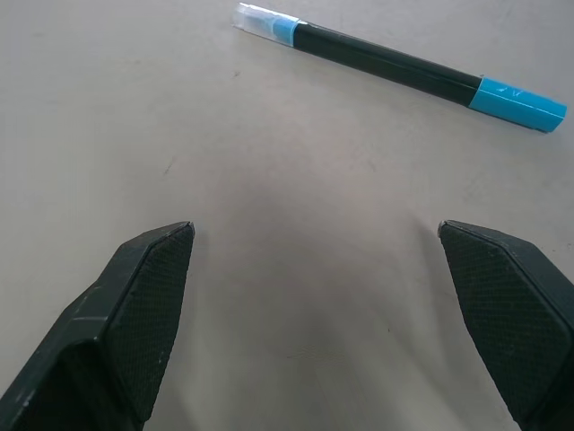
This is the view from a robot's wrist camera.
In camera coordinates, pixel (206, 326) has a depth of 10 cm.
Measured in 3D, the distance from pixel (206, 326) to pixel (255, 91) is 9 cm.
The distance between the camera and pixel (369, 307) comes out to 10 cm.
The segment joining pixel (382, 239) and pixel (500, 206) has a length of 4 cm.
In this image, the depth of pixel (500, 206) is roughly 11 cm.
Going straight from pixel (451, 168) to pixel (387, 312) covers 5 cm.
